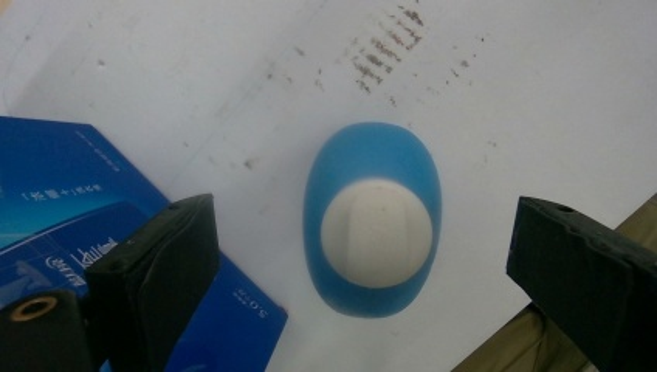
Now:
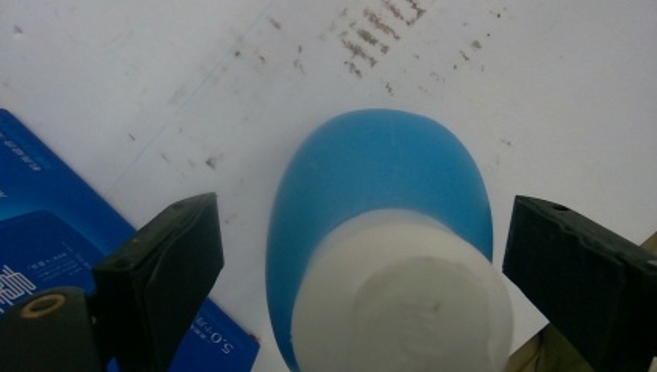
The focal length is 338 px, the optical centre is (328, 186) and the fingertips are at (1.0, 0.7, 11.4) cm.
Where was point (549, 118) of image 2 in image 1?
[528, 123]
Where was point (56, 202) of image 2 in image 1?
[132, 195]
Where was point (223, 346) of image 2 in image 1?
[260, 311]
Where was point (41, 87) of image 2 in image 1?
[116, 106]
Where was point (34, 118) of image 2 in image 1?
[112, 131]
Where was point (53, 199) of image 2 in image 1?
[130, 193]
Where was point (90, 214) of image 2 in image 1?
[156, 205]
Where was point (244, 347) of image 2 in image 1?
[275, 315]
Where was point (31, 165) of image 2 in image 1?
[113, 167]
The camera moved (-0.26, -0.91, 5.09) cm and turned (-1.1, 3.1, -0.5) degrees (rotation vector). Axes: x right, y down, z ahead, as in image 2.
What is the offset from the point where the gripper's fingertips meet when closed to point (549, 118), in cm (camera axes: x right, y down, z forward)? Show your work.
Match in image 1: (528, 123)
Lens distortion: small
With the camera's turn undone = (528, 123) rotated by (1.1, -3.1, 0.5) degrees = (505, 120)
Disparity in x = 505 − 549 = -44 px
Pixels from centre = 505 − 328 = 177 px
Depth = (focal length × move right − pixels from centre × move ahead) ÷ disparity = (338 × (-0.26) − 177 × 5.09) ÷ (-44) = (-87.88 − 900.93) ÷ (-44) = -988.81 ÷ (-44) = 22.5 cm
Right of the camera = (x − centre x) × depth ÷ focal length = (549 − 328) × 22.5 ÷ 338 = 14.7 cm
Down from the camera = (y − centre y) × depth ÷ focal length = (118 − 186) × 22.5 ÷ 338 = -4.5 cm
Offset = (right, down, depth) − fingertips = (14.7, -4.5, 22.5) − (1.0, 0.7, 11.4) = (13.7, -5.2, 11.1) cm
Would the fingertips close on that exact spot? no
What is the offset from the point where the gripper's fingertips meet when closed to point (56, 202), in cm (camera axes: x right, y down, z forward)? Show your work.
Match in image 1: (132, 195)
Lens distortion: small
With the camera's turn undone = (132, 195) rotated by (1.1, -3.1, 0.5) degrees = (107, 187)
Disparity in x = 107 − 56 = 51 px
Pixels from centre = 107 − 328 = -221 px
Depth = (focal length × move right − pixels from centre × move ahead) ÷ disparity = (338 × (-0.26) − (-221) × 5.09) ÷ 51 = (-87.88 − (-1124.89)) ÷ 51 = 1037.01 ÷ 51 = 20.3 cm
Right of the camera ≈ -16.6 cm
Down from the camera ≈ 1.0 cm
Offset = (right, down, depth) − fingertips = (-16.6, 1.0, 20.3) − (1.0, 0.7, 11.4) = (-17.6, 0.3, 8.9) cm
Would the fingertips close on that exact spot? no
